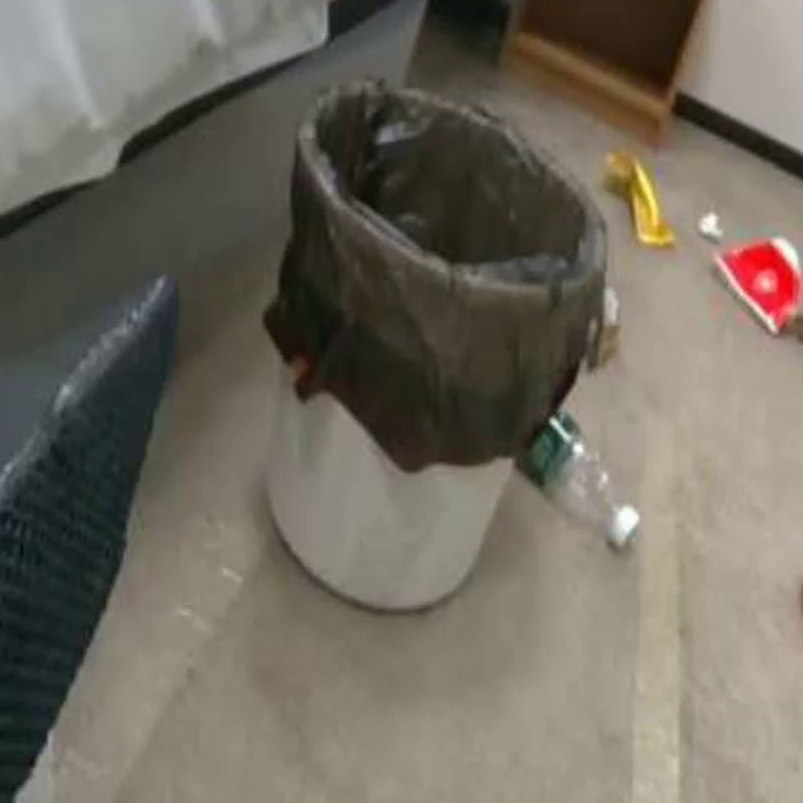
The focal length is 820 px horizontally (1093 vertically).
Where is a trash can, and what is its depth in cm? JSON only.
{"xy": [432, 319], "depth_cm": 53.0}
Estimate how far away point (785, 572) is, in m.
0.881
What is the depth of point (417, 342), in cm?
54.0
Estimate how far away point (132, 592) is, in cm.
58.4
